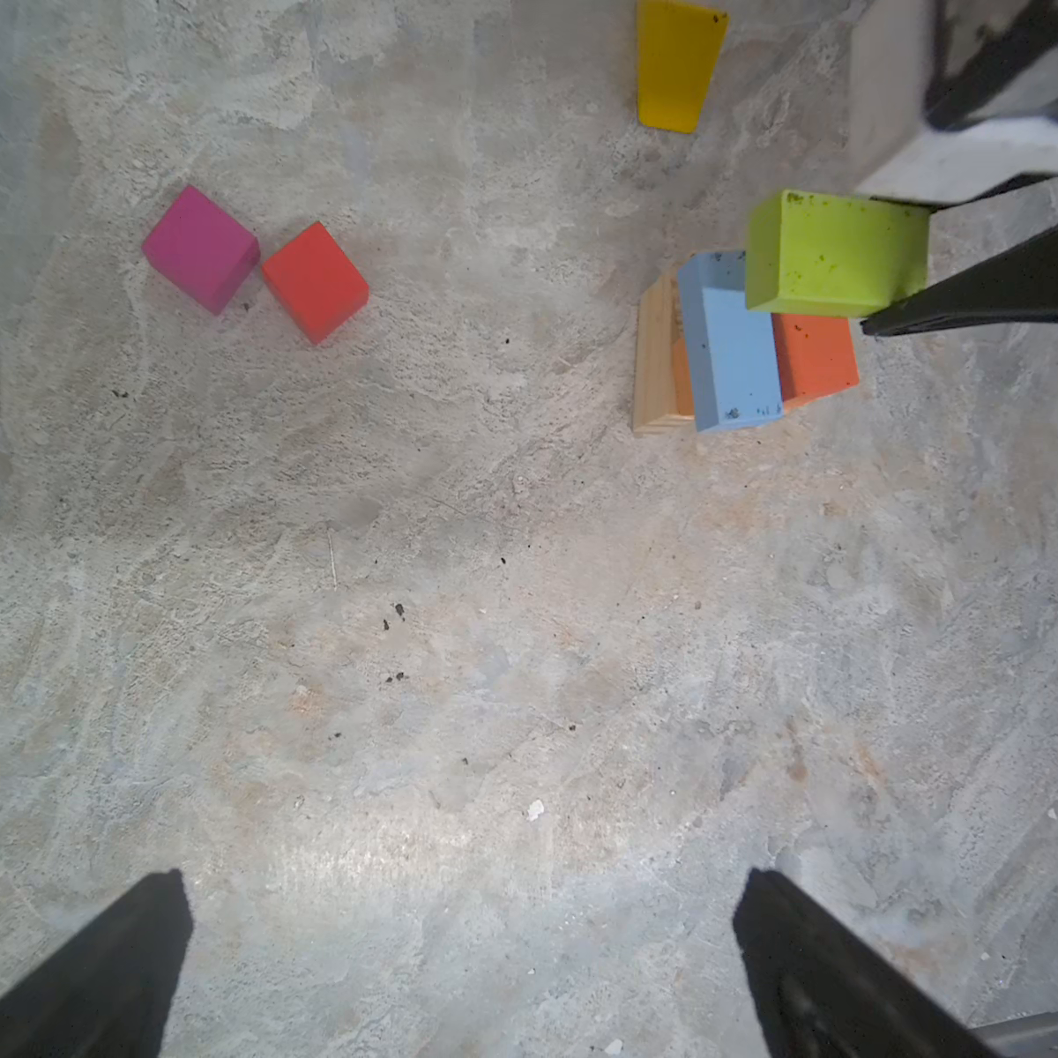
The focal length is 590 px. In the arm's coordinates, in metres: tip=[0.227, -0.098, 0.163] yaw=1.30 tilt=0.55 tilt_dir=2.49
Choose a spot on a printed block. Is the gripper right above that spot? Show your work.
Printed block: at (837, 255)
Where the gripper would land: (372, 711)
Offset right in the picture ≈ 0.134 m
Offset up in the picture ≈ 0.144 m
Picture right, in the arm's axes = (cos(yaw), sin(yaw)) = (cos(1.30), sin(1.30)) = (0.267, 0.964)
Picture up, in the arm's axes = (-sin(yaw), cos(yaw)) = (-0.964, 0.267)
Move = offset right × picture right + offset up × picture up = 0.134 × (0.267, 0.964) + 0.144 × (-0.964, 0.267) = (-0.103, 0.168) m
Target = tip + move = (0.227, -0.098) + (-0.103, 0.168) = (0.124, 0.070) m
Distance to move = √((-0.103)² + 0.168²) = 0.197 m
Lined up (within 0.02 m)? 0.197 ≥ 0.02, so no
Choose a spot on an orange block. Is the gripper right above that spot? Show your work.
Orange block: at (813, 339)
Where the gripper would land: (372, 711)
Offset right in the picture ≈ 0.164 m
Offset up in the picture ≈ 0.138 m
Picture right, in the arm's axes = (cos(yaw), sin(yaw)) = (cos(1.30), sin(1.30)) = (0.267, 0.964)
Picture up, in the arm's axes = (-sin(yaw), cos(yaw)) = (-0.964, 0.267)
Move = offset right × picture right + offset up × picture up = 0.164 × (0.267, 0.964) + 0.138 × (-0.964, 0.267) = (-0.089, 0.195) m
Target = tip + move = (0.227, -0.098) + (-0.089, 0.195) = (0.138, 0.097) m
Distance to move = √((-0.089)² + 0.195²) = 0.214 m
Lined up (within 0.02 m)? 0.214 ≥ 0.02, so no
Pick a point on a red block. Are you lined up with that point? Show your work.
Red block: at (313, 277)
Where the gripper would land: (372, 711)
Offset right in the picture ≈ -0.025 m
Offset up in the picture ≈ 0.162 m
Picture right, in the arm's axes = (cos(yaw), sin(yaw)) = (cos(1.30), sin(1.30)) = (0.267, 0.964)
Picture up, in the arm's axes = (-sin(yaw), cos(yaw)) = (-0.964, 0.267)
Move = offset right × picture right + offset up × picture up = -0.025 × (0.267, 0.964) + 0.162 × (-0.964, 0.267) = (-0.163, 0.019) m
Target = tip + move = (0.227, -0.098) + (-0.163, 0.019) = (0.064, -0.079) m
Distance to move = √((-0.163)² + 0.019²) = 0.164 m
Lined up (within 0.02 m)? 0.164 ≥ 0.02, so no
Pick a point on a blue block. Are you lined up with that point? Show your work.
Blue block: at (731, 336)
Where the gripper would land: (372, 711)
Offset right in the picture ≈ 0.127 m
Offset up in the picture ≈ 0.136 m
Picture right, in the arm's axes = (cos(yaw), sin(yaw)) = (cos(1.30), sin(1.30)) = (0.267, 0.964)
Picture up, in the arm's axes = (-sin(yaw), cos(yaw)) = (-0.964, 0.267)
Move = offset right × picture right + offset up × picture up = 0.127 × (0.267, 0.964) + 0.136 × (-0.964, 0.267) = (-0.097, 0.159) m
Target = tip + move = (0.227, -0.098) + (-0.097, 0.159) = (0.130, 0.061) m
Distance to move = √((-0.097)² + 0.159²) = 0.186 m
Lined up (within 0.02 m)? 0.186 ≥ 0.02, so no
